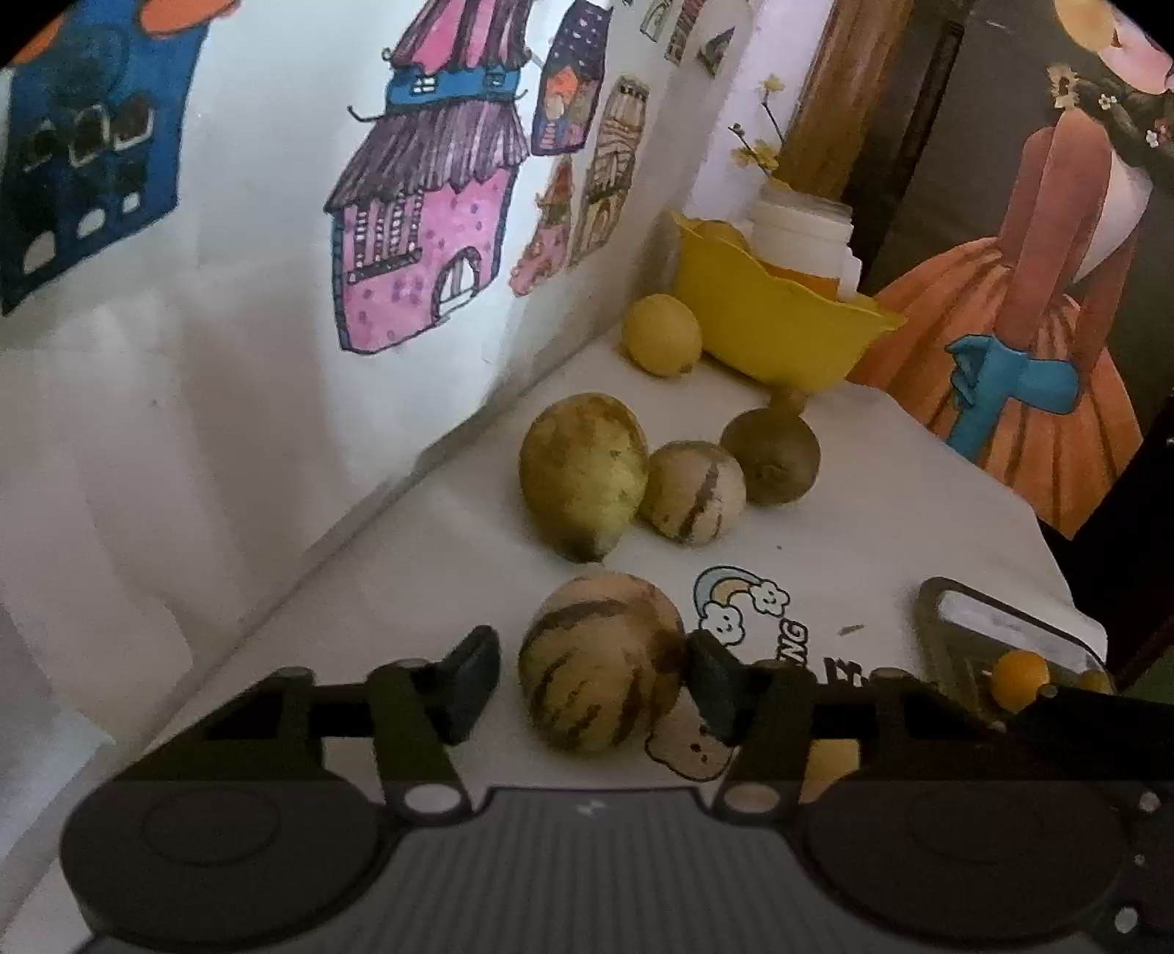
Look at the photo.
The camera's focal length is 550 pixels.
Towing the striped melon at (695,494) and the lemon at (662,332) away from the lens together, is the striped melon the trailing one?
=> Yes.
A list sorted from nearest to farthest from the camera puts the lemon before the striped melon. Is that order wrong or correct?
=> Wrong.
